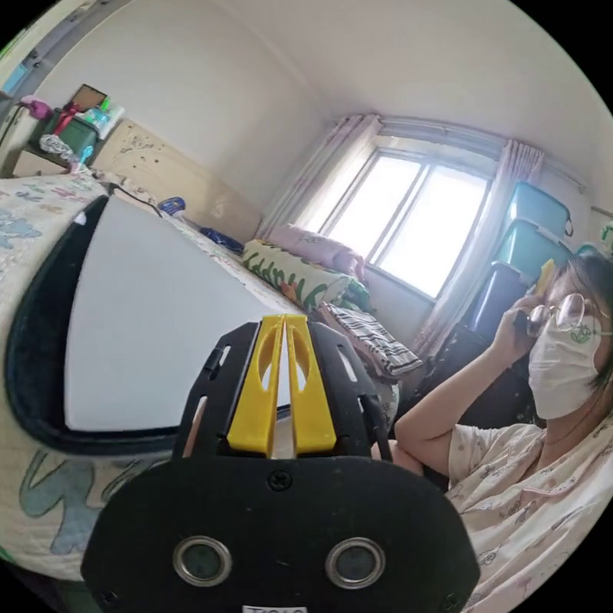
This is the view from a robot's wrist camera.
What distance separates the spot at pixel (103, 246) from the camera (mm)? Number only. 253
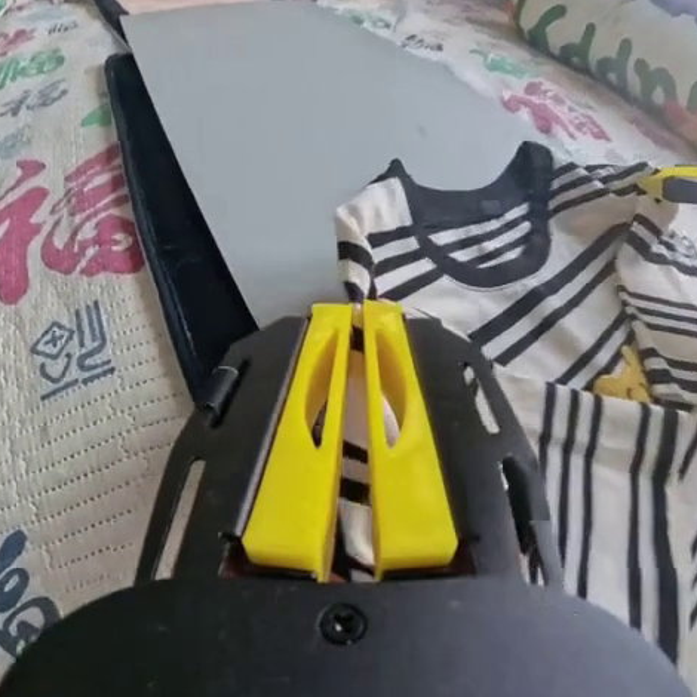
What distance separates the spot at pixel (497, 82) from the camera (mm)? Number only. 659
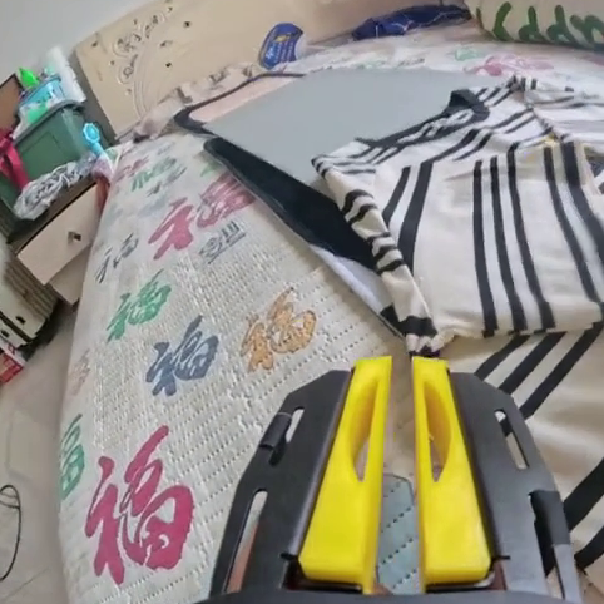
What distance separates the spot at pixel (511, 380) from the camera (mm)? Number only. 189
